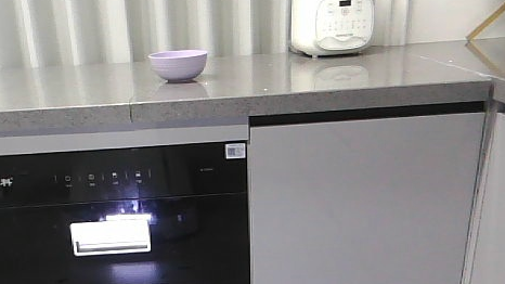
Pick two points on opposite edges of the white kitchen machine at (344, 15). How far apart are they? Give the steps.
True size ≈ 21.3 cm
Endpoints: (292, 15), (373, 15)
Size in pixels = 373 - 292 = 81 px
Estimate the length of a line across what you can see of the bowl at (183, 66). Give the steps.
True size ≈ 11.4 cm
Endpoints: (152, 66), (204, 66)
Size in pixels = 204 - 152 = 52 px
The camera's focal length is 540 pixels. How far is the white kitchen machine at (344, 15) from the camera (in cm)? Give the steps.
Depth = focal length * true size / size in pixels = 540 * 21.3 / 81 = 142.0 cm
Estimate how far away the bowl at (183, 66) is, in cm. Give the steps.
Depth = focal length * true size / size in pixels = 540 * 11.4 / 52 = 118.4 cm
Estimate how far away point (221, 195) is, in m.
1.112
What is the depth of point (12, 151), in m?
1.058
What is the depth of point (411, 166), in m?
1.093
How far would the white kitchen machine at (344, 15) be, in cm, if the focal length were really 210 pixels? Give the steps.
Depth = focal length * true size / size in pixels = 210 * 21.3 / 81 = 55.2 cm
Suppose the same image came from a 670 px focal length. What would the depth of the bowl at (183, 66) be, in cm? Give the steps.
Depth = focal length * true size / size in pixels = 670 * 11.4 / 52 = 146.9 cm
